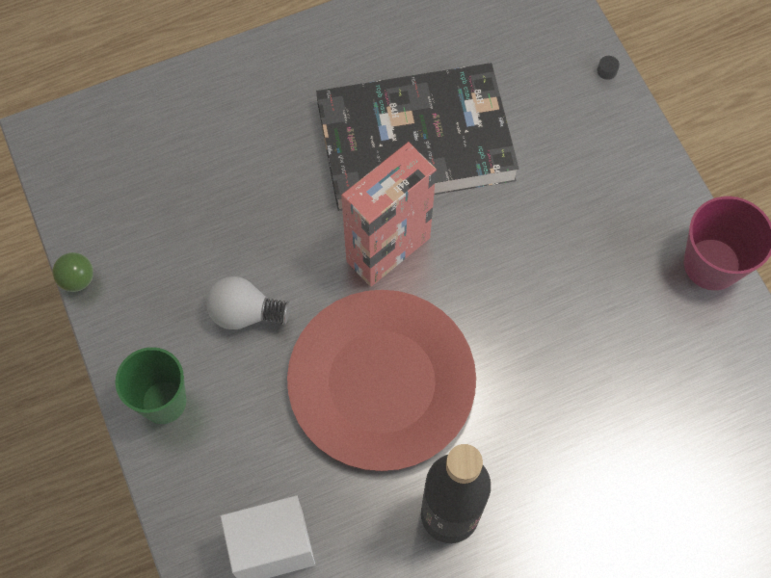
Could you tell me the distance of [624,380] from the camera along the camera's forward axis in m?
1.242

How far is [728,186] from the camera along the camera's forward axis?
7.333 feet

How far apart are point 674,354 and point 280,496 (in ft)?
1.460

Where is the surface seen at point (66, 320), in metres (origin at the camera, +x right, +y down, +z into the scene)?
(-0.585, 0.057, 2.132)

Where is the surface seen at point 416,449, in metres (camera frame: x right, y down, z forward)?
(0.032, 0.165, 1.200)

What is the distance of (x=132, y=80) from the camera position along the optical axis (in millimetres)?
1378

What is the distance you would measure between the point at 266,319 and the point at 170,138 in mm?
266

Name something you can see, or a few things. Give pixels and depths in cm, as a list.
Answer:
- bottle [455,494]: 102.1 cm
- book [425,118]: 132.6 cm

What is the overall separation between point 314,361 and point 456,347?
151 millimetres

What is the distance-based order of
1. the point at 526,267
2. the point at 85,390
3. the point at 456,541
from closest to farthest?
1. the point at 456,541
2. the point at 526,267
3. the point at 85,390

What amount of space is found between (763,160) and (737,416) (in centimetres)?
115.6

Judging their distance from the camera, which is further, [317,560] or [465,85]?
[465,85]

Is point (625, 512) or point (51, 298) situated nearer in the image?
point (625, 512)

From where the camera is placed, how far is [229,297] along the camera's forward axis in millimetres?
1216

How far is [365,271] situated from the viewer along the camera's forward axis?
1253mm

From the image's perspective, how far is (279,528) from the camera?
1.097m

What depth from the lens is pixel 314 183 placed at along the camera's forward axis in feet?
4.358

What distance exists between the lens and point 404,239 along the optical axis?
124.0 cm
